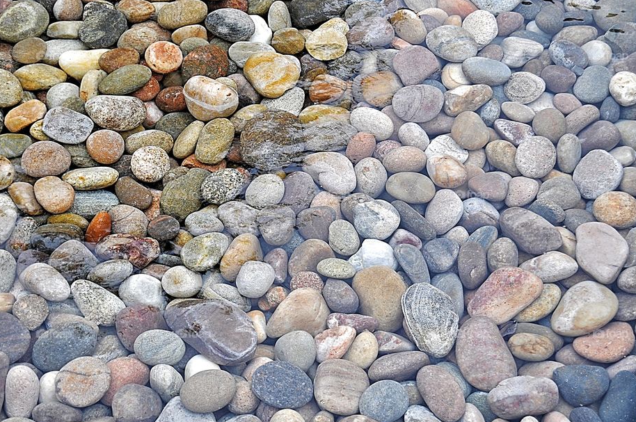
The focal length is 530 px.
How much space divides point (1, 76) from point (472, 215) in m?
2.47

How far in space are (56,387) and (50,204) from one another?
865mm

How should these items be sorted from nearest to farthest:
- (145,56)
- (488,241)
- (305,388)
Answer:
(305,388), (488,241), (145,56)

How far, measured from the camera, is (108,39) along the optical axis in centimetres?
298

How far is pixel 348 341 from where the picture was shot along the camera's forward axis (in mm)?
2070

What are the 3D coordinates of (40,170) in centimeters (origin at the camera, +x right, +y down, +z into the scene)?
(-130, -19, 250)

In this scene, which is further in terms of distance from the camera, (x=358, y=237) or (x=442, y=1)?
(x=442, y=1)

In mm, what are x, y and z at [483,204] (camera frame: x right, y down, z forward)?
(783, -30, 2509)

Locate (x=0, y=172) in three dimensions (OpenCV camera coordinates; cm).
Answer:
(-147, -18, 246)

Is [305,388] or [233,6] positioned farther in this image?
[233,6]

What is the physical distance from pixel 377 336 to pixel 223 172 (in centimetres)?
105

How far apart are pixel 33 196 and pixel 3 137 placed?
0.41 meters

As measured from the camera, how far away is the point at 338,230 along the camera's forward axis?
7.84 feet

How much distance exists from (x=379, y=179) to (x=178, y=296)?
108 centimetres

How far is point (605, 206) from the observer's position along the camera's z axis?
241 centimetres

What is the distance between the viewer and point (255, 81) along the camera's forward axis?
2865 mm

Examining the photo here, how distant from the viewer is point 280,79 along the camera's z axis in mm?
2886

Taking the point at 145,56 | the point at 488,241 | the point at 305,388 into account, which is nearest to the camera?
the point at 305,388

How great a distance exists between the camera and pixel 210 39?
10.1 feet

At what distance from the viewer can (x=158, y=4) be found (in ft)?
10.3

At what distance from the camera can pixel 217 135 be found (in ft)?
8.69

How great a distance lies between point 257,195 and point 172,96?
2.55ft

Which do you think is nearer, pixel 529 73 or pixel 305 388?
pixel 305 388
